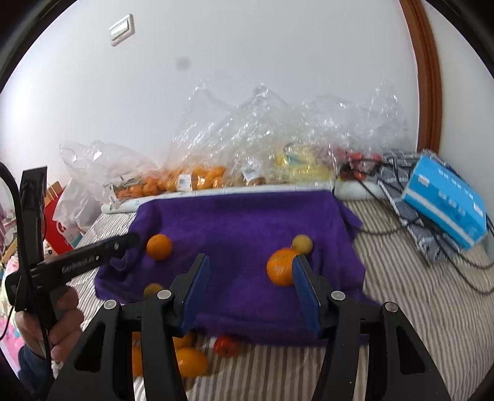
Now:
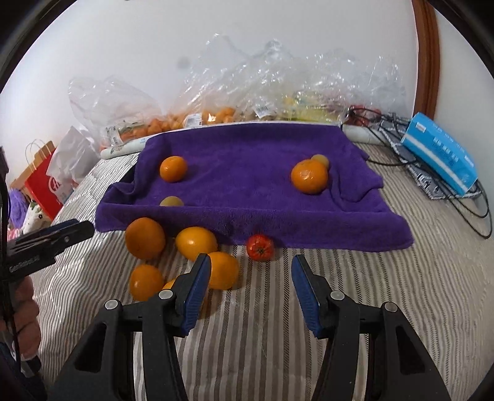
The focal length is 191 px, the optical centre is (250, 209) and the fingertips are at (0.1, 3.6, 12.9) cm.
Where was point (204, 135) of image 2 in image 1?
[190, 205]
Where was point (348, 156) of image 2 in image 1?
[334, 237]
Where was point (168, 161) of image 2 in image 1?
[153, 241]
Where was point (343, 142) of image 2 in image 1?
[331, 216]
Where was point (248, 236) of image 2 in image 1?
[219, 332]
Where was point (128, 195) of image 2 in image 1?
[120, 271]
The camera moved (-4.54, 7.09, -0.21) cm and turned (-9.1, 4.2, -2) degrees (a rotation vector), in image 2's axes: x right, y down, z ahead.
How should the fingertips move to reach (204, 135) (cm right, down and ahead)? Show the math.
In image 1: (190, 205)
Lens distortion: too large to triangulate
Depth ≈ 31.9 cm
Right of the camera ≈ -8.3 cm
Down from the camera ≈ -13.5 cm
Offset = (right, down, depth) - fingertips = (-8.3, -13.5, 31.9) - (0.1, 3.6, 12.9) = (-8.4, -17.1, 19.0) cm
Would closing now pinch that exact spot? no
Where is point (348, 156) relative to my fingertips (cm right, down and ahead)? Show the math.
In image 1: (334, 237)
Lens distortion: too large to triangulate
Depth ≈ 21.8 cm
Right of the camera ≈ 12.7 cm
Down from the camera ≈ -6.9 cm
Offset = (right, down, depth) - fingertips = (12.7, -6.9, 21.8) - (0.1, 3.6, 12.9) = (12.6, -10.5, 8.9) cm
Would closing now pinch that exact spot? no
